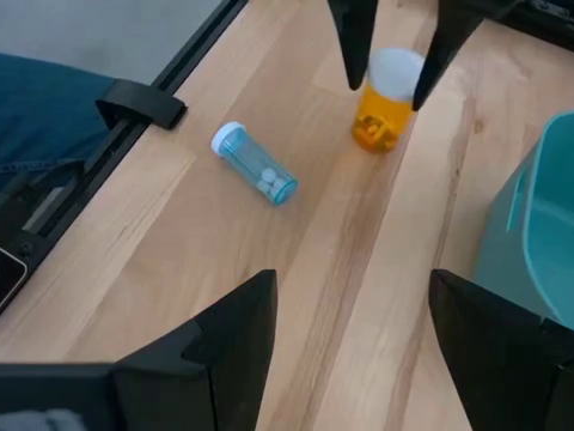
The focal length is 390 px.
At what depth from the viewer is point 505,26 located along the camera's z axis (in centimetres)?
38.8

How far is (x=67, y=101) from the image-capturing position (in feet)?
1.898

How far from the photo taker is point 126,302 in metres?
0.233

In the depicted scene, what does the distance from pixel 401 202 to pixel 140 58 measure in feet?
4.564

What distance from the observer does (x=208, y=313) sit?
3.09 inches

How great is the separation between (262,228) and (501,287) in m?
0.150

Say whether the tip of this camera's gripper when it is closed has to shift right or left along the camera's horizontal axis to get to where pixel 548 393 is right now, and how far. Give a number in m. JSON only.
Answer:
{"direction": "right", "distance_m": 0.022}

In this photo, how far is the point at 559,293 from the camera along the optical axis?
10.02 inches

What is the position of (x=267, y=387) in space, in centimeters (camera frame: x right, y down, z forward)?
(-1.1, 9.6, 21.8)

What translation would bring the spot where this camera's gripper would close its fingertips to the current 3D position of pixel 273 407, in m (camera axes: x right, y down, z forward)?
(-0.026, 0.087, 0.105)

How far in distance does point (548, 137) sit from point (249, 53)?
0.786 ft

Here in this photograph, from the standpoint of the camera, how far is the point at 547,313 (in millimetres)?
171

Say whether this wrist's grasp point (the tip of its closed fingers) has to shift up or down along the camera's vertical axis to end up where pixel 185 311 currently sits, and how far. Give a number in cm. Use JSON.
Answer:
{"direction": "down", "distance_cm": 3.8}

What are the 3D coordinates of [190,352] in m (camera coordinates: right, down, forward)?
(-0.015, 0.022, 0.063)

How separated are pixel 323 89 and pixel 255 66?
0.061 meters

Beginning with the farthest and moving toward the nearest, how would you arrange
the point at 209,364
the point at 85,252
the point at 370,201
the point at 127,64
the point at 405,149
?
the point at 127,64, the point at 405,149, the point at 370,201, the point at 85,252, the point at 209,364

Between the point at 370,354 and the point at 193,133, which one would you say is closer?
the point at 370,354

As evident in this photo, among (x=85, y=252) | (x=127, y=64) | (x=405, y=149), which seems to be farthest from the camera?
(x=127, y=64)

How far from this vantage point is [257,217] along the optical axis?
0.868ft

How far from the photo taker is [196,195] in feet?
0.882

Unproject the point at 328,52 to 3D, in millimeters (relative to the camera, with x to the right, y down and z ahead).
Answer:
(38, -146, 345)

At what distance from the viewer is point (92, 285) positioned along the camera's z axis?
0.776ft

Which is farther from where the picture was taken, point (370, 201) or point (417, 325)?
point (370, 201)

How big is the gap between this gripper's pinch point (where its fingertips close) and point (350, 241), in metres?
0.156

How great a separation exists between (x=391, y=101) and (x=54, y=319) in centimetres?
24.1

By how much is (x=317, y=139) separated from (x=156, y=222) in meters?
0.132

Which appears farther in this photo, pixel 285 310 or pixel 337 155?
pixel 337 155
